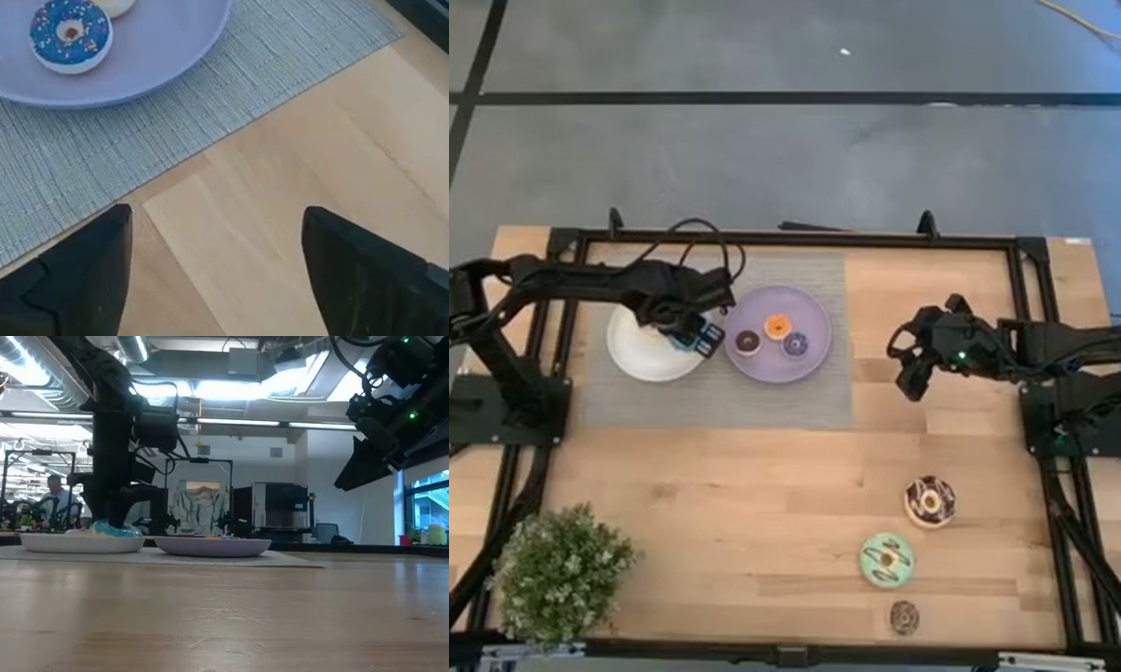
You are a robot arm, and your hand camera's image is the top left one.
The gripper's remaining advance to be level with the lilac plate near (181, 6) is 9in.
